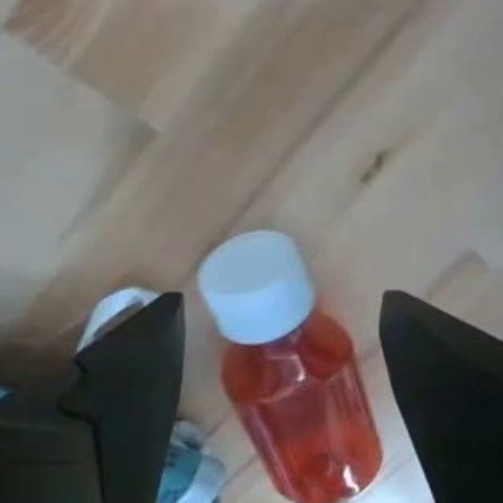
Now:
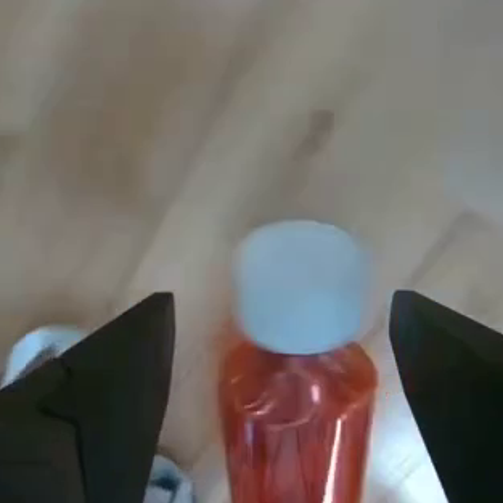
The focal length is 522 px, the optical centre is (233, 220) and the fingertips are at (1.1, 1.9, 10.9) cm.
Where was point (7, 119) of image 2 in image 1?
[153, 118]
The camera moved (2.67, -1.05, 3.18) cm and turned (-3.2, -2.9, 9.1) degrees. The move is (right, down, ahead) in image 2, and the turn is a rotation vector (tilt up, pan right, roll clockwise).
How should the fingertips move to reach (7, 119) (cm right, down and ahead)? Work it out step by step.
Match in image 1: (153, 118)
Lens distortion: small
Without the rotation = (153, 118) rotated by (3.2, 2.9, -9.1) degrees = (162, 100)
Parallax in x = 162 - 7 = 155 px
Pixels from centre = 162 - 233 = -71 px
Depth = (focal length * move right - pixels from centre * move ahead) / parallax = (522 * 2.67 - (-71) * 3.18) / 155 = (1393.74 - (-225.78)) / 155 = 1619.52 / 155 = 10.4 cm
Right of the camera = (x - centre x) * depth / focal length = (7 - 233) * 10.4 / 522 = -4.5 cm
Down from the camera = (y - centre y) * depth / focal length = (119 - 220) * 10.4 / 522 = -2.0 cm
Offset = (right, down, depth) - fingertips = (-4.5, -2.0, 10.4) - (1.1, 1.9, 10.9) = (-5.6, -3.9, -0.5) cm
Would the fingertips close on that exact spot? no
